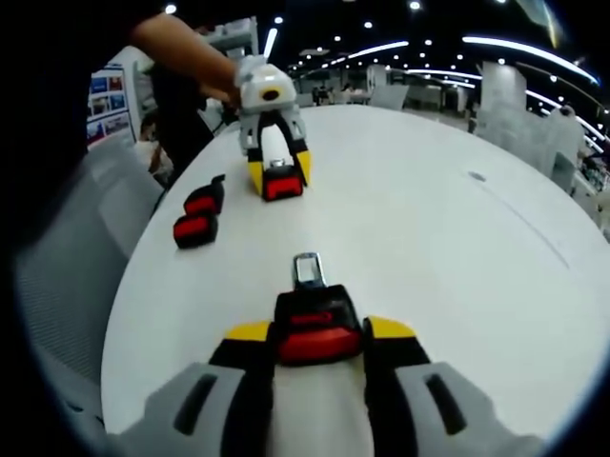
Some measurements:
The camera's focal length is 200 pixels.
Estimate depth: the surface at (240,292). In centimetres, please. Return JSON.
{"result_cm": 15.1}
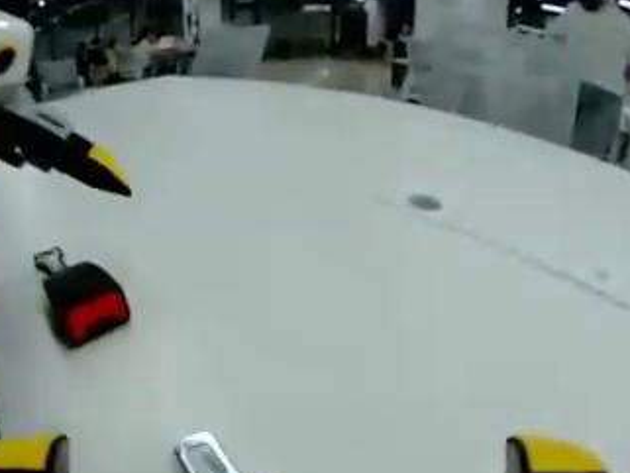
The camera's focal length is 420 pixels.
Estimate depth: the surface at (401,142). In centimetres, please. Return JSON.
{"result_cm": 70.7}
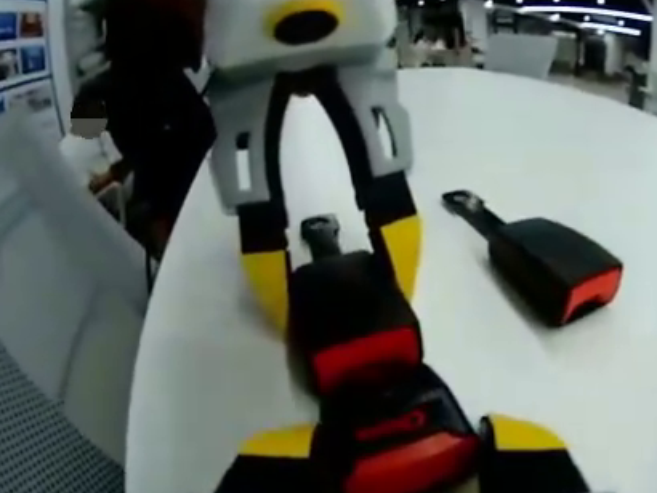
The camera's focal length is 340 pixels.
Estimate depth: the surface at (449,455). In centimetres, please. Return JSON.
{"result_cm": 8.5}
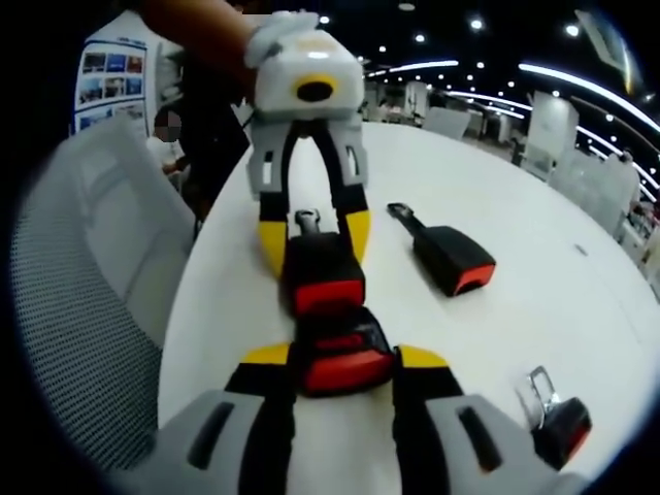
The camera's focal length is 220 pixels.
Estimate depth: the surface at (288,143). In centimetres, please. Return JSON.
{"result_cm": 15.7}
